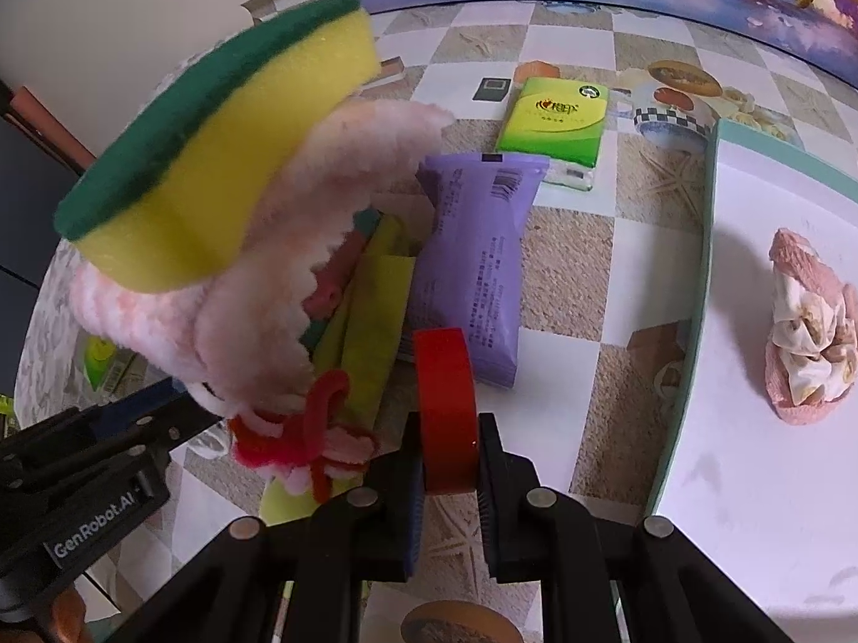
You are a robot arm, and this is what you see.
Report the point-to-point distance between the red tape roll at 447,402 and the purple pouch at 468,269. I need it in inches. Digits only.
Answer: 2.4
Please work out how wide the red tape roll is. I need it in inches. Digits only.
Answer: 0.6
If you measured the red tape roll with a tape, what would you get along its longest side? I need it in inches. Digits only.
Answer: 1.9
If you measured from the camera, would the purple pouch or the red tape roll be closer?
Answer: red tape roll
